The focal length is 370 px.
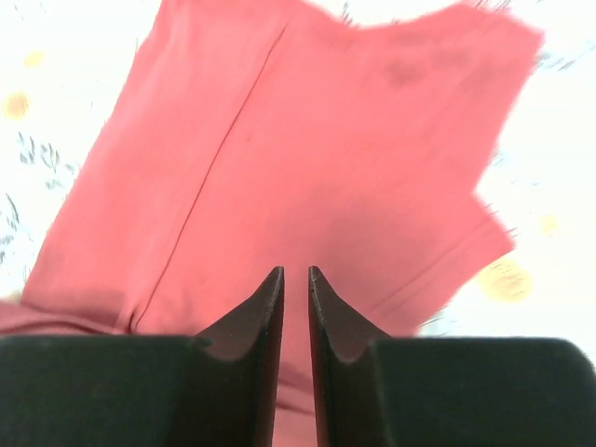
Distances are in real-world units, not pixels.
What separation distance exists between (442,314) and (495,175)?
0.083m

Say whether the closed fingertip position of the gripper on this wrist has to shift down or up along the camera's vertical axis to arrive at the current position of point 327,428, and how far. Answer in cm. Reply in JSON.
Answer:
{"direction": "down", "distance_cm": 2.0}

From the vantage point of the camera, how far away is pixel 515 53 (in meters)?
0.207

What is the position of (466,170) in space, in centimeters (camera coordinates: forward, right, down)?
(20.6, 9.5, -3.2)

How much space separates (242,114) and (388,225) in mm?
117

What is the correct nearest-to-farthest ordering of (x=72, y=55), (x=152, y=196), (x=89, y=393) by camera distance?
(x=89, y=393) → (x=152, y=196) → (x=72, y=55)

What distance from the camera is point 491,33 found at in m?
0.211

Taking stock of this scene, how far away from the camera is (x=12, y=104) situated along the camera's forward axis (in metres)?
0.277

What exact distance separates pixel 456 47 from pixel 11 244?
0.330 m

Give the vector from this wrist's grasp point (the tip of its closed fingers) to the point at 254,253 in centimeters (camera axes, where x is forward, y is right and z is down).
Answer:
(7.7, -2.6, -0.3)

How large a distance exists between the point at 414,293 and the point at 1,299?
0.286 m

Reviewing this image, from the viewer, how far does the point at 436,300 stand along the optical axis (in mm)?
203

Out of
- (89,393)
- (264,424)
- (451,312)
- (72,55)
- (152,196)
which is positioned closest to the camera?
(89,393)

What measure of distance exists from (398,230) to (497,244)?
54 mm

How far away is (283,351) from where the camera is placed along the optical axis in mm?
213

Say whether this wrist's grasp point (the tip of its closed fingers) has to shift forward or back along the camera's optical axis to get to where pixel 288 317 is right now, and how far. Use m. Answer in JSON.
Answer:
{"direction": "forward", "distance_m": 0.067}

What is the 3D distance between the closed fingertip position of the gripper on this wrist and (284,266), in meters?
0.073

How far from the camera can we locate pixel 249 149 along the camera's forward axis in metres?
0.234

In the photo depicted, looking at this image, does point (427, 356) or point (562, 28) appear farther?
point (562, 28)

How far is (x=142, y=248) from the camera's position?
0.794 ft

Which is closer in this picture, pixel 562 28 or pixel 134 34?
pixel 562 28

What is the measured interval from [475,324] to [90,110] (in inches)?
11.39

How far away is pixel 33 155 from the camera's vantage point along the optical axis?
0.880 ft

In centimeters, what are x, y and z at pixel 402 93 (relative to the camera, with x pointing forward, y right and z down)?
(21.8, 6.2, -8.0)

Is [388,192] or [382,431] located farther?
[388,192]

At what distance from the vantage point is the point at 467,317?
0.653ft

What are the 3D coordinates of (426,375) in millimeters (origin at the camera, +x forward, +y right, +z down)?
(32, 11, 13)
